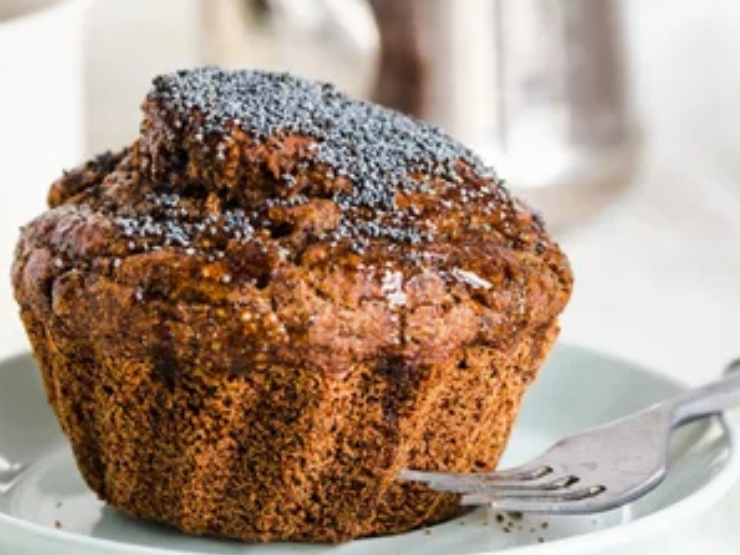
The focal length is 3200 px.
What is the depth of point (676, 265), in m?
0.80
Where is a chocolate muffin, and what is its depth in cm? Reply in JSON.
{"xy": [285, 312], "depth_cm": 59.1}
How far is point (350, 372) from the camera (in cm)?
59.7
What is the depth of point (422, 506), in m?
0.61
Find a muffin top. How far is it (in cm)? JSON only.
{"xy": [297, 217], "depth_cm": 60.3}
